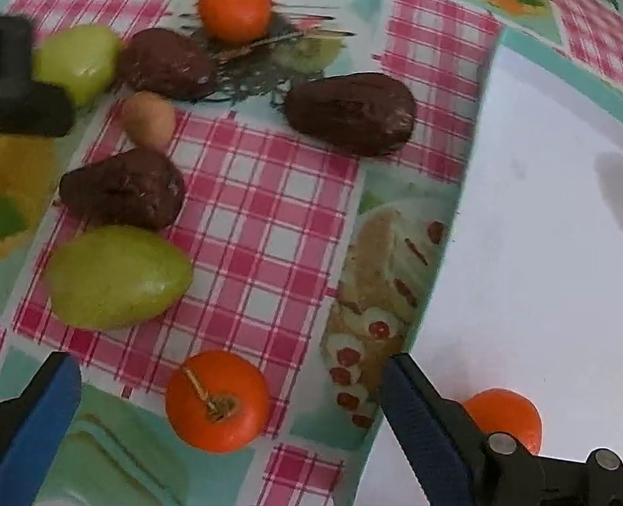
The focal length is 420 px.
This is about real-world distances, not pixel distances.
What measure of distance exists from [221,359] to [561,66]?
0.218m

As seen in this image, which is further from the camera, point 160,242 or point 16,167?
point 16,167

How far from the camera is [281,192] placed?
0.567 feet

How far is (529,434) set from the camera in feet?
0.406

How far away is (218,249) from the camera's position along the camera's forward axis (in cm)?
16.4

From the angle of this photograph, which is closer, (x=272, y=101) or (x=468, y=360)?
(x=468, y=360)

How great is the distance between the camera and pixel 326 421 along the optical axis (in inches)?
5.95

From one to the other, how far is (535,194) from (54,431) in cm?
21.1

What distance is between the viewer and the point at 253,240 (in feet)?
0.546

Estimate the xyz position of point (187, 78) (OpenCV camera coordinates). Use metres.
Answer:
(-0.051, -0.076, 0.165)

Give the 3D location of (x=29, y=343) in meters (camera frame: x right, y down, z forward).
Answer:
(-0.116, 0.039, 0.143)

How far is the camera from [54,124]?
0.364ft

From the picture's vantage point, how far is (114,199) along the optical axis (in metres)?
0.138

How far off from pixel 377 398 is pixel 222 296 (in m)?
0.073

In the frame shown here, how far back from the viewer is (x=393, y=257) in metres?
0.171

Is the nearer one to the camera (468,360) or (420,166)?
(468,360)

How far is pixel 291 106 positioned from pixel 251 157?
0.028 meters

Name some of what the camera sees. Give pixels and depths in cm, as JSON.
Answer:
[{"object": "kiwi", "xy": [148, 118], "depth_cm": 15.8}, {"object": "green mango", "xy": [79, 59], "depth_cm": 14.9}, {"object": "white tray", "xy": [568, 266], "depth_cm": 17.5}]
